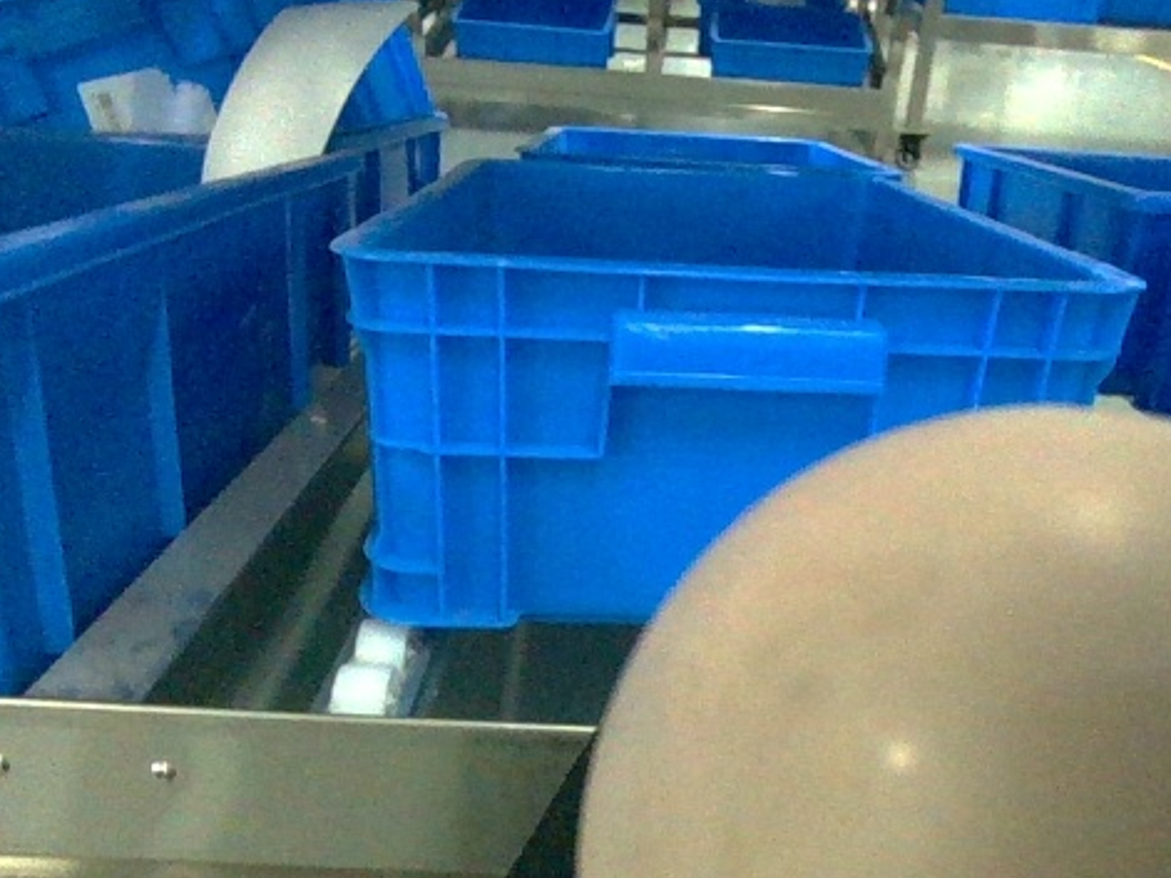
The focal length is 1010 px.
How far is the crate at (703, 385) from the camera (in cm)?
40.6
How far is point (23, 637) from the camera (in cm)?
36.9
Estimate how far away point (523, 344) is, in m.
0.387
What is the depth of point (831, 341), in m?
0.376
